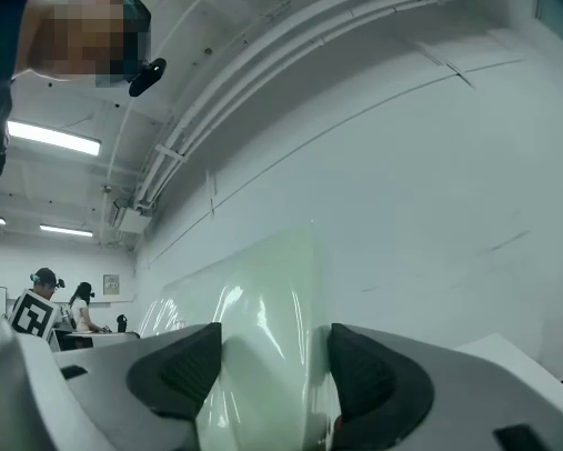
Q1. Quick one: depth of the spot at (203, 109)? A rough figure will do. Answer in a sentence.
A1. The distance from the camera to the spot at (203, 109) comes out to 4 ft.

Q2. Tell me the distance between the camera and the spot at (148, 147). A rough figure will do. Use a full sentence.
A2. From the lens, the spot at (148, 147) is about 7 ft away.

Q3. If I drew a straight line from the spot at (156, 193) to the spot at (253, 163), how long would it be? A rough figure will do. Use a full sentence.
A3. The distance from the spot at (156, 193) to the spot at (253, 163) is 5 ft.

Q4. how far between the spot at (176, 277) and the spot at (141, 158)
A rough figure will do. Use a full sentence.
A4. Going straight from the spot at (176, 277) to the spot at (141, 158) covers 7 ft.

Q5. As seen in the photo, which lies farther from the camera: the spot at (253, 163) or the spot at (141, 158)? Use a full sentence.
A5. For the spot at (253, 163) versus the spot at (141, 158), the deeper object is the spot at (141, 158).

Q6. What is the distance between the spot at (148, 147) and the spot at (167, 277), measured point to point? A rough figure will do. Use a full sentence.
A6. Measured in 3D, the distance from the spot at (148, 147) to the spot at (167, 277) is 7 ft.

